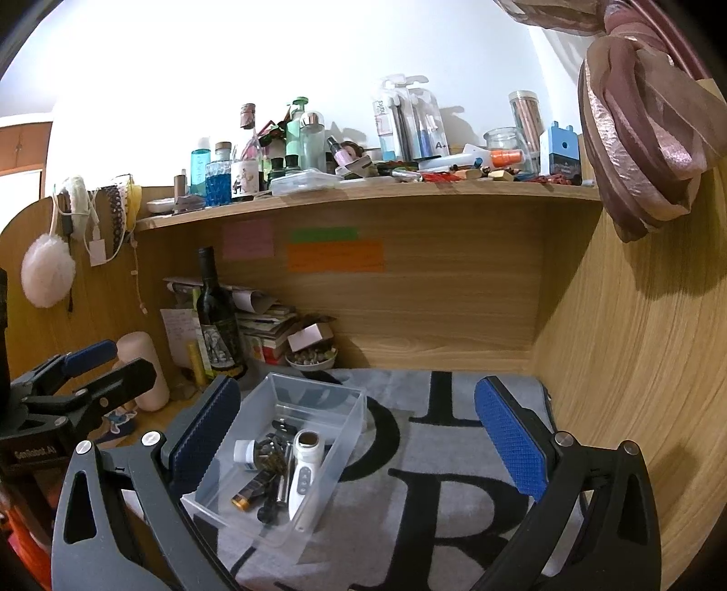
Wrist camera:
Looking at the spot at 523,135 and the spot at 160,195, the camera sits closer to the spot at 523,135.
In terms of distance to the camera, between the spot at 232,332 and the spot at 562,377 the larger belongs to the spot at 232,332.
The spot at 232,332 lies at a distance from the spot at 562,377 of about 58.0 centimetres.
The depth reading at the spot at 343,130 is 50.1 centimetres.
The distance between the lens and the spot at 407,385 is 51.2 centimetres.
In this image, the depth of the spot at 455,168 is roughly 28.0 centimetres.
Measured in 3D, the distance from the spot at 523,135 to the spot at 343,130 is 35.1 centimetres.
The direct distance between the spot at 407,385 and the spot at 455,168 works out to 38.8 centimetres.
